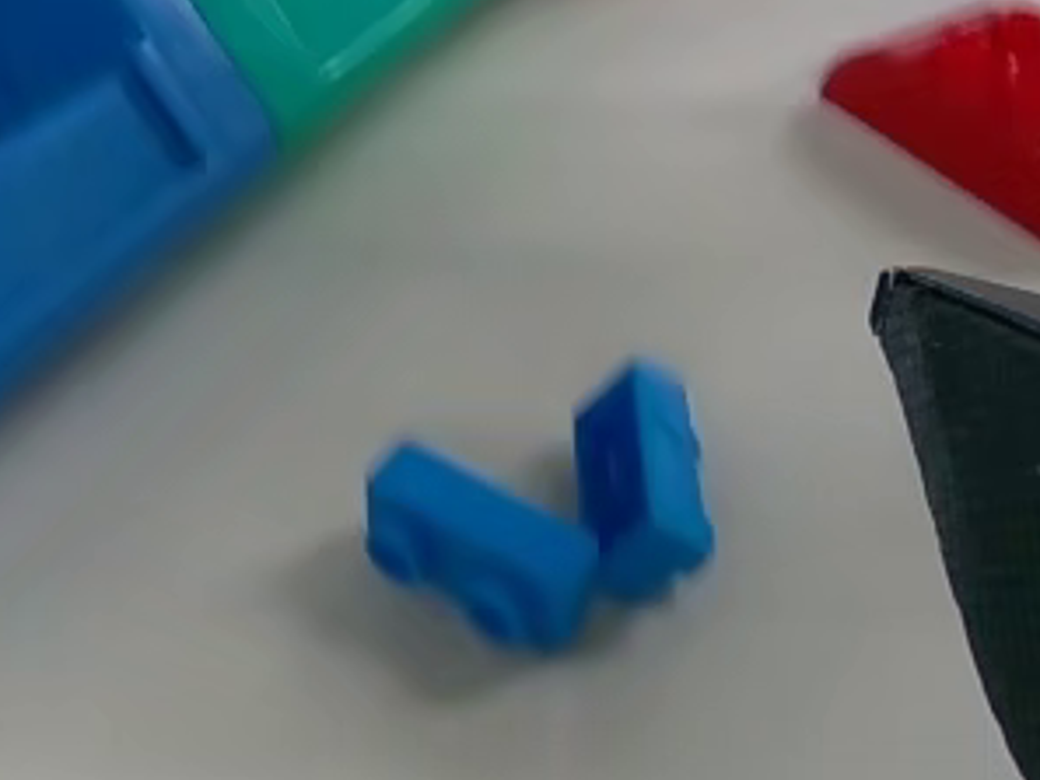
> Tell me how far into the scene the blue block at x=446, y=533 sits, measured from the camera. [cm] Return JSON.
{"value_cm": 18.3}
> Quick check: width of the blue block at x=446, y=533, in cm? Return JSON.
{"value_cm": 1.6}
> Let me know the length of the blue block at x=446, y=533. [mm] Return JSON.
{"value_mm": 32}
